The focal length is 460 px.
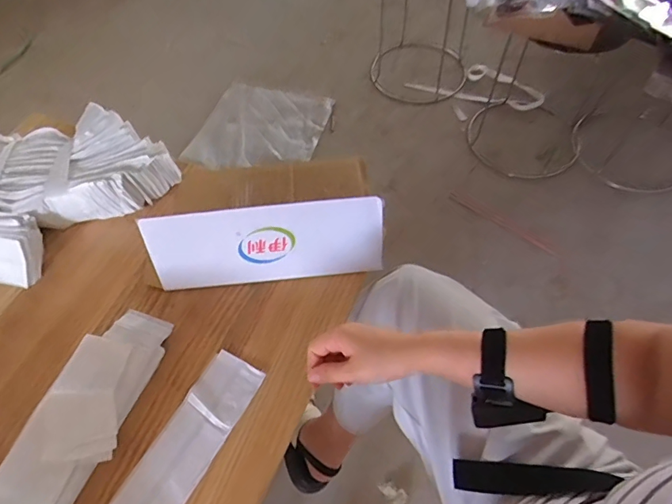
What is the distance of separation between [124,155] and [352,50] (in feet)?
3.779

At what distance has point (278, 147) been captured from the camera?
1522 mm

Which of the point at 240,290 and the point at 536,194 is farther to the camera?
the point at 536,194

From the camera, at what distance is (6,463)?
0.534 meters

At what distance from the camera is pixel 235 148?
1.556 meters

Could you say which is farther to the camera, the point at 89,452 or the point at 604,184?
the point at 604,184

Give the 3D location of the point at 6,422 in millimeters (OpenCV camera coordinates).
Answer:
(-442, 229, 603)

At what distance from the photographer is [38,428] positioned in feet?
1.825

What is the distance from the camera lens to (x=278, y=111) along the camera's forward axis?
5.420ft

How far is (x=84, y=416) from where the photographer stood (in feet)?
1.844

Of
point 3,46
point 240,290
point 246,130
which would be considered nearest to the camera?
point 240,290

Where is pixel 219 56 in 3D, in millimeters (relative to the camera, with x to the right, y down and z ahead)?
(-483, -811, 1875)

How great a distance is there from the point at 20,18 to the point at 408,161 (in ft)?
6.351

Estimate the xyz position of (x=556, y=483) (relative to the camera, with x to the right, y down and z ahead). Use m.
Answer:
(0.219, 0.231, 0.457)

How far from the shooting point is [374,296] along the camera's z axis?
658mm

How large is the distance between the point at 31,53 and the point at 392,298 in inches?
82.55

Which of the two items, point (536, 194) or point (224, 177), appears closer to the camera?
point (224, 177)

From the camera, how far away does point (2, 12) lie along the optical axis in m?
2.074

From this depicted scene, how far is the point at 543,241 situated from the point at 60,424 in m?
1.167

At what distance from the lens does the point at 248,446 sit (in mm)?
566

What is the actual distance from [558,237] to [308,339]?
93.6 centimetres

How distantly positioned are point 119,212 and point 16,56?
1.717 meters

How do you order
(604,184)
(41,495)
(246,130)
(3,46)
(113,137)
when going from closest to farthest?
(41,495)
(113,137)
(604,184)
(246,130)
(3,46)
